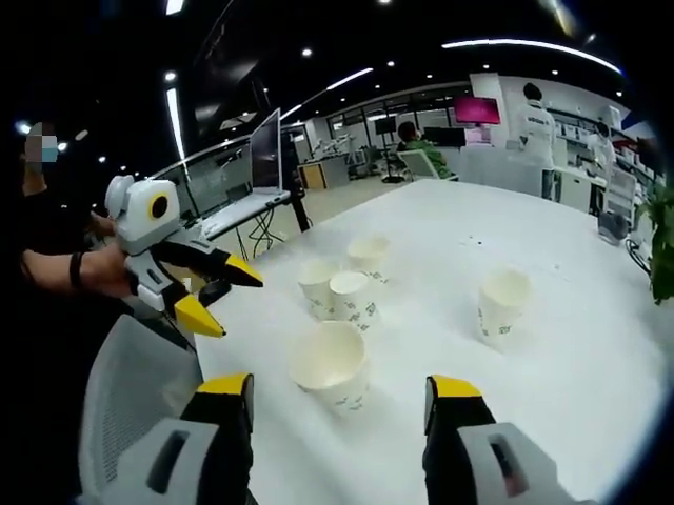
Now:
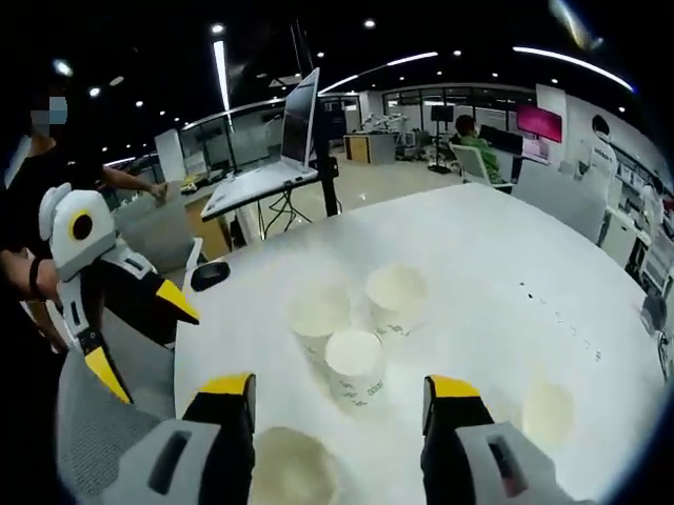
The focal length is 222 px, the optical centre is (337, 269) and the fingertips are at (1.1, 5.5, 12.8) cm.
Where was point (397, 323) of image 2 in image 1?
[376, 271]
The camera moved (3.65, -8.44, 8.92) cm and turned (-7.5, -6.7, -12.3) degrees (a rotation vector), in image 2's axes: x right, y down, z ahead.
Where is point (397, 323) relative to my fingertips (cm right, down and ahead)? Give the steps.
Same point in image 1: (376, 271)
Lens distortion: small
Corrected for the turn = (376, 271) rotated by (7.5, 6.7, 12.3) degrees = (405, 253)
Disparity in y = 253 − 323 = -70 px
Pixels from centre = 253 − 269 = -16 px
Depth = (focal length × move down − pixels from centre × move ahead) / disparity = (222 × (-8.44) − (-16) × 8.92) / (-70) = (-1873.68 − (-142.72)) / (-70) = -1730.96 / (-70) = 24.7 cm
Right of the camera ≈ 7.0 cm
Down from the camera ≈ 6.3 cm
Offset = (right, down, depth) − fingertips = (7.0, 6.3, 24.7) − (1.1, 5.5, 12.8) = (5.9, 0.8, 11.9) cm
Would closing now pinch that exact spot? no
